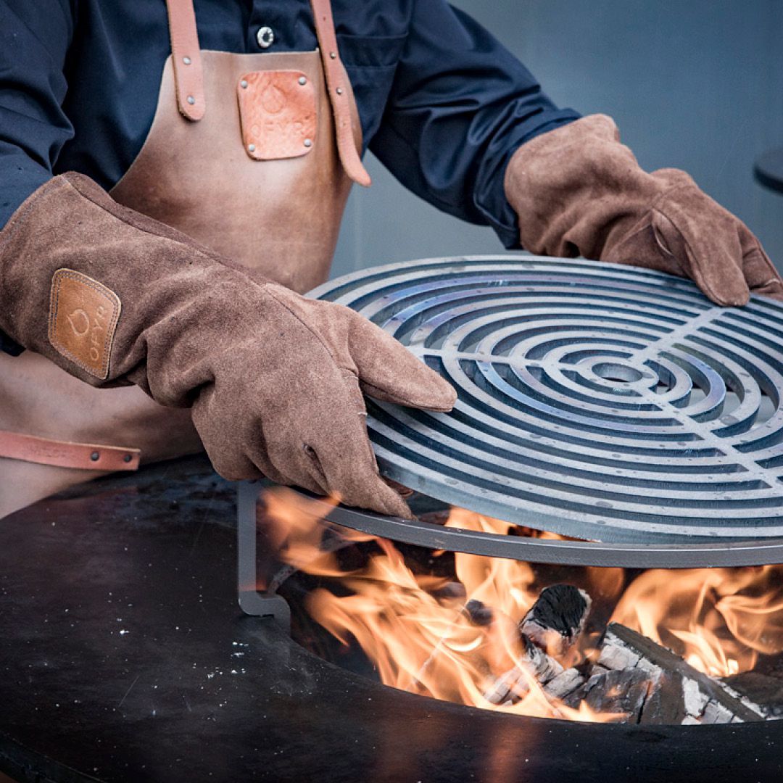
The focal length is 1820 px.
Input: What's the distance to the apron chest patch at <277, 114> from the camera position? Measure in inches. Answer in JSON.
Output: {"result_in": 68.8}
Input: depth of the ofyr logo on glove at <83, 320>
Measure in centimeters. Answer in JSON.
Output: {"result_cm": 141.9}
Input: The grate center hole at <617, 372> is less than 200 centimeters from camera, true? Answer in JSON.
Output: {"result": true}
